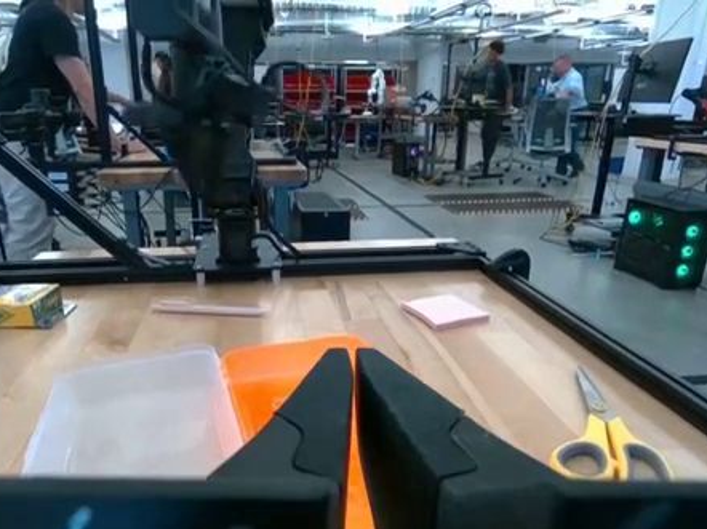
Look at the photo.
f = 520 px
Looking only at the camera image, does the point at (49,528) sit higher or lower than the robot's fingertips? lower
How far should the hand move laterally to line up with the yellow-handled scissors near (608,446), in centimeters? right: 21.5
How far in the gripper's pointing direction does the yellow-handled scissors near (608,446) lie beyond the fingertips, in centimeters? 22.3
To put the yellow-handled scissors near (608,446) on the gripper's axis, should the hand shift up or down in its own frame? down
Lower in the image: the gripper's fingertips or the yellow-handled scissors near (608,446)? the yellow-handled scissors near (608,446)
